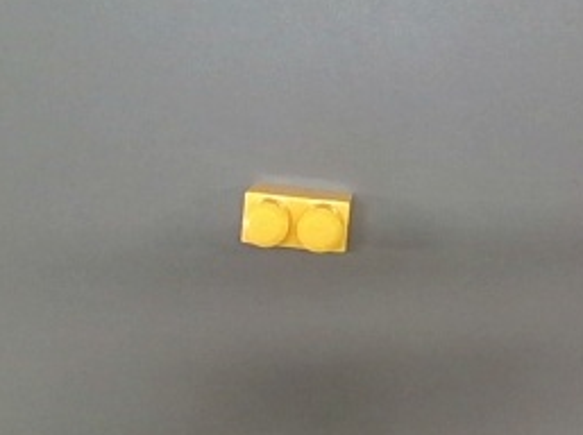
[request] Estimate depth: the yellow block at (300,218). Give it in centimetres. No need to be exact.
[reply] About 52 cm.
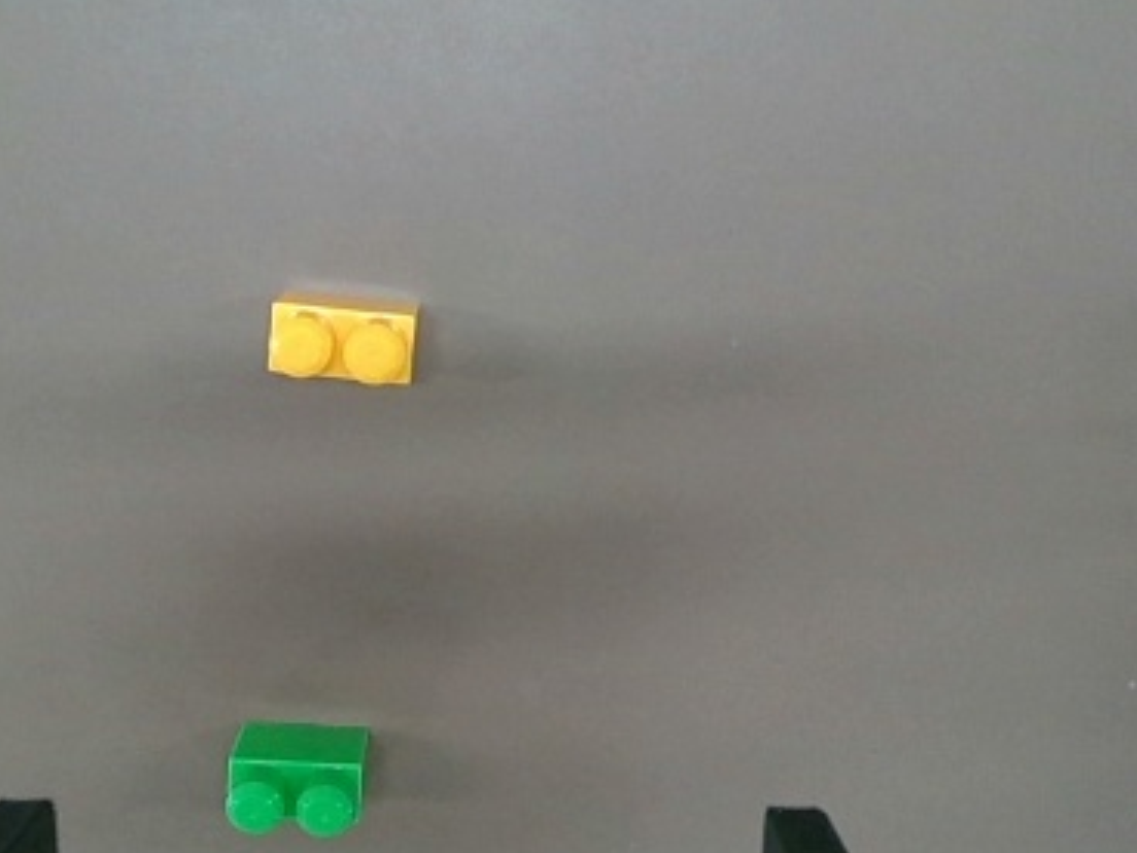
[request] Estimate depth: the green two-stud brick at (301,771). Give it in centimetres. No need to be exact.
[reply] About 56 cm.
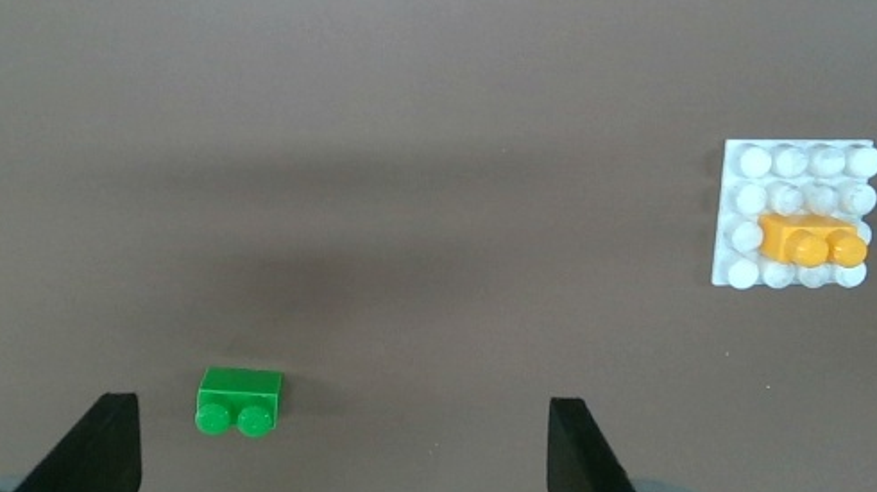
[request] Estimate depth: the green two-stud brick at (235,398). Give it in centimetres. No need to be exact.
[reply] About 55 cm.
